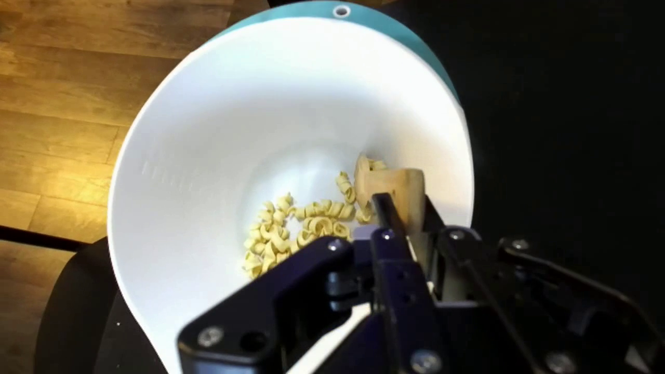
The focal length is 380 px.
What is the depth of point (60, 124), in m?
1.439
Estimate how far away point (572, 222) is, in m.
0.408
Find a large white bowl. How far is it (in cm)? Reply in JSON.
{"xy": [303, 91], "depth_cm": 37.0}
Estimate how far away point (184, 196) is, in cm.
36.3
